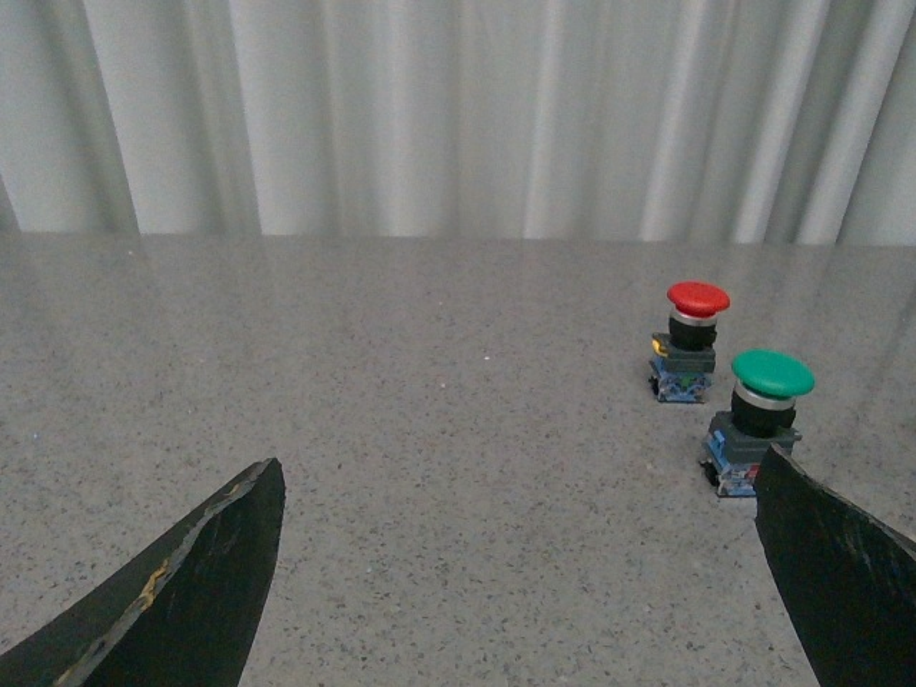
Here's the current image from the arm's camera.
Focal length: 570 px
What's the forward offset of the red-capped button at (697, 299) from the fingertips along the tool axis? In m, please. Tell me briefly. 0.244 meters ahead.
I need to center on the red-capped button at (697, 299). Shift left or right? Tell me briefly. Hmm, right.
How far in the gripper's pointing direction does the green button at (770, 372) lie beyond the fingertips? In m, please. Tell me briefly. 0.159 meters forward.
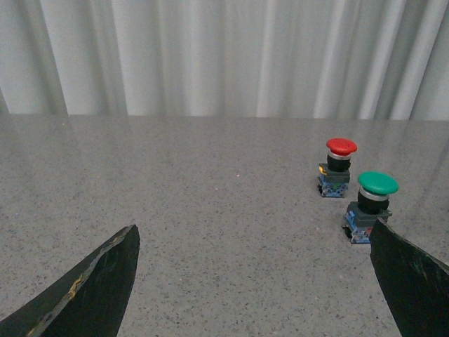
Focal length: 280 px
What's the forward offset of the red-capped button at (342, 147) from the fingertips along the tool axis? In m, please. Tell me briefly. 0.245 meters ahead.
I need to center on the red-capped button at (342, 147). Shift left or right? Tell me briefly. Hmm, right.
How far in the gripper's pointing direction does the green button at (376, 182) lie beyond the fingertips? In m, please. Tell me briefly. 0.160 meters forward.
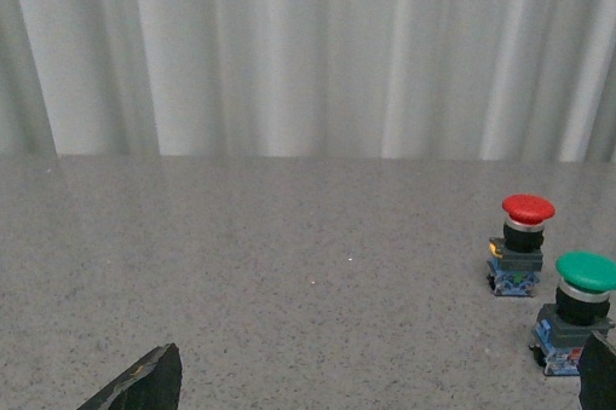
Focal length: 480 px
What's the forward offset of the red-capped button at (528, 209) from the fingertips along the tool axis? In m, please. Tell me briefly. 0.245 meters ahead.
I need to center on the green button at (589, 271). Shift left or right? Tell me briefly. Hmm, right.
How far in the gripper's pointing direction does the green button at (589, 271) lie beyond the fingertips? In m, please. Tell me briefly. 0.160 meters forward.
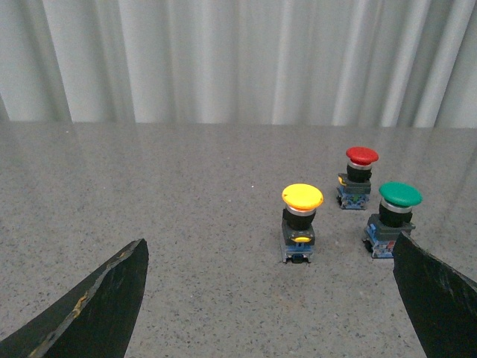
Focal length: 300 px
What's the forward offset of the red-capped button at (361, 156) from the fingertips along the tool axis? In m, please. Tell me briefly. 0.247 meters ahead.
I need to center on the green button at (399, 194). Shift left or right? Tell me briefly. Hmm, right.
How far in the gripper's pointing direction does the green button at (399, 194) lie beyond the fingertips? In m, please. Tell me briefly. 0.161 meters forward.
